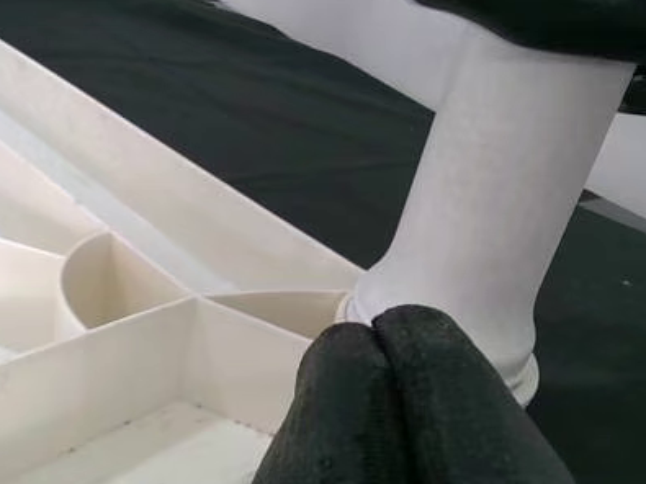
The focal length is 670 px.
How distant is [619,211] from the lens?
500 mm

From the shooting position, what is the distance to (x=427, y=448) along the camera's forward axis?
63mm

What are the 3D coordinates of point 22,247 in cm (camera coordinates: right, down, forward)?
(-7.1, 0.2, 15.8)

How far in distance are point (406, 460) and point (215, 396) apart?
0.322 ft

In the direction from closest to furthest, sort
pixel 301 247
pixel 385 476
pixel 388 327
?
pixel 385 476, pixel 388 327, pixel 301 247

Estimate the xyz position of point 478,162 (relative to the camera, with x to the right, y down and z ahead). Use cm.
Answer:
(3.0, -1.5, 12.7)

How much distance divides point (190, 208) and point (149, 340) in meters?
0.088

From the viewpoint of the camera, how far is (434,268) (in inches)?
5.53

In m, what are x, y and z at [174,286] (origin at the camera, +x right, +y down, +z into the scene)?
(-0.036, 0.011, 0.160)

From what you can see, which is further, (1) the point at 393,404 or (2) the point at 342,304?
(2) the point at 342,304

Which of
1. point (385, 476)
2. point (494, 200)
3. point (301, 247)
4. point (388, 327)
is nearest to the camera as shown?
point (385, 476)

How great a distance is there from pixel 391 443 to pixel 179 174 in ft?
0.585

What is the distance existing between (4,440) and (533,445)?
0.104 meters

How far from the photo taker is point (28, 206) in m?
0.204

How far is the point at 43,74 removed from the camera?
0.927 ft

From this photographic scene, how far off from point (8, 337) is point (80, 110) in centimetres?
12.6

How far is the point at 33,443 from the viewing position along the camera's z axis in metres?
0.132

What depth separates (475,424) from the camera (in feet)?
0.213

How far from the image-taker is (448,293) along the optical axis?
14.0cm

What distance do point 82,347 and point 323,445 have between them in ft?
0.272

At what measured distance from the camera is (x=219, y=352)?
0.151 metres

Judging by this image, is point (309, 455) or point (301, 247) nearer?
point (309, 455)

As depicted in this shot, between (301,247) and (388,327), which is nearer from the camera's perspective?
(388,327)
